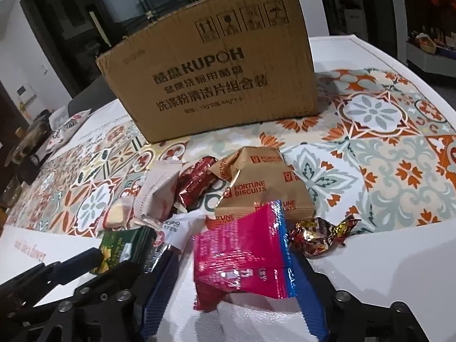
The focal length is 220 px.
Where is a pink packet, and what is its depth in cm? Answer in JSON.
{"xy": [244, 254], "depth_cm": 10.7}
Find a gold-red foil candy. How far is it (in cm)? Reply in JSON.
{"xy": [313, 236], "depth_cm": 11.9}
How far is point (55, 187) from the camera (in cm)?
37.4
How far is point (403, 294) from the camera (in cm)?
8.9
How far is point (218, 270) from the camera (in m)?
0.106
